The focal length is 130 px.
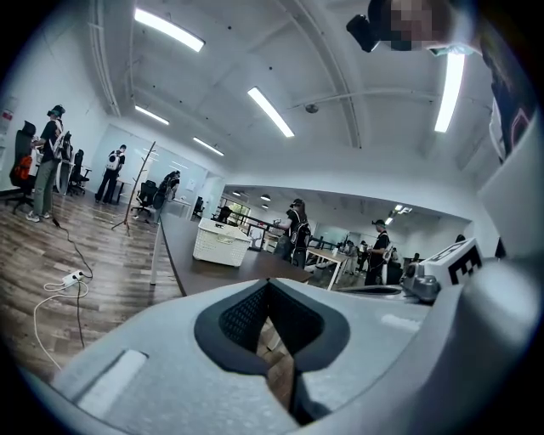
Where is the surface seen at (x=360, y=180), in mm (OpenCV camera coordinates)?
(2031, -765, 2420)

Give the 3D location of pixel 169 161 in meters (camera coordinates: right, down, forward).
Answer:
(-3.589, -1.949, 3.809)

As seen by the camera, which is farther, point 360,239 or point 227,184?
point 227,184

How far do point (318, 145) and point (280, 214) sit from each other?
8.331ft

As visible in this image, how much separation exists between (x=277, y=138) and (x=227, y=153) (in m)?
2.594

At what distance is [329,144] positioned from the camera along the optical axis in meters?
3.027

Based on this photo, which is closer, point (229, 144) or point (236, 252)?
point (236, 252)

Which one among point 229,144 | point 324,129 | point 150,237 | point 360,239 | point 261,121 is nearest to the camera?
point 150,237

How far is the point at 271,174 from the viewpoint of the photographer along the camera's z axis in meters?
4.057

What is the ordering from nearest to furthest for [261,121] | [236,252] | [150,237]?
[236,252] → [150,237] → [261,121]

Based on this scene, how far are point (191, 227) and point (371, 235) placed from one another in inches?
206.55

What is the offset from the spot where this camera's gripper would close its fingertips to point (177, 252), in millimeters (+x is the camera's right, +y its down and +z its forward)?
(-407, 111, 374)

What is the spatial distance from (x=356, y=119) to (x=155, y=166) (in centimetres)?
594.5

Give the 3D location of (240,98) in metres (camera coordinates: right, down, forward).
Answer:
(-0.711, -2.948, 2.554)

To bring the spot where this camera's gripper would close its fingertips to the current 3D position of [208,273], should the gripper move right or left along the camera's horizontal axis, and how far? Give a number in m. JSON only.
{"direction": "left", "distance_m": 0.232}

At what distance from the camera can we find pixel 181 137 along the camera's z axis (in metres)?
3.903

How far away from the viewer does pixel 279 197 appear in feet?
15.599

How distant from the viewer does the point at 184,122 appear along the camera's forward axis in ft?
11.995

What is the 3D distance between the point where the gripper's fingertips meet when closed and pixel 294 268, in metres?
0.858

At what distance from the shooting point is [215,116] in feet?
11.224

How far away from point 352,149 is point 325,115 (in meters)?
1.056

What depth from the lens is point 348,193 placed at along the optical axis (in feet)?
8.321

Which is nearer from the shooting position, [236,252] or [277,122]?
[236,252]

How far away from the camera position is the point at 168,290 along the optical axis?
102.6cm

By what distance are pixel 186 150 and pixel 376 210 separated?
7.486 meters

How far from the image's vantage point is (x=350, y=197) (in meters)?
2.616

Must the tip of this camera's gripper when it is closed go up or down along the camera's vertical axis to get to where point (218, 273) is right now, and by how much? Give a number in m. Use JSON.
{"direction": "down", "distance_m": 0.177}
